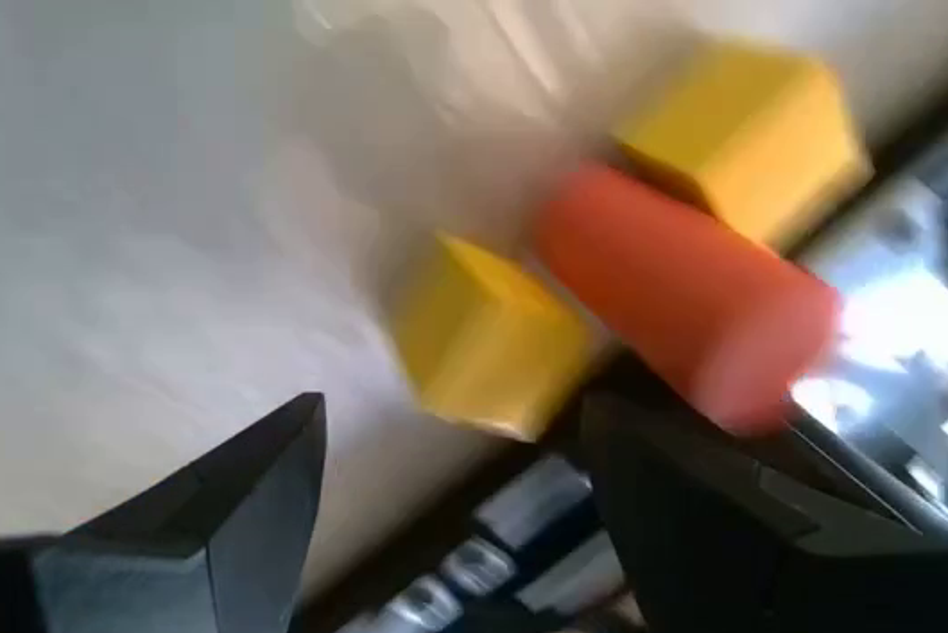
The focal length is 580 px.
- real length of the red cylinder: 0.06 m
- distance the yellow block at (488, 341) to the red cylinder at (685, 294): 0.04 m
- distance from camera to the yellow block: 0.12 m
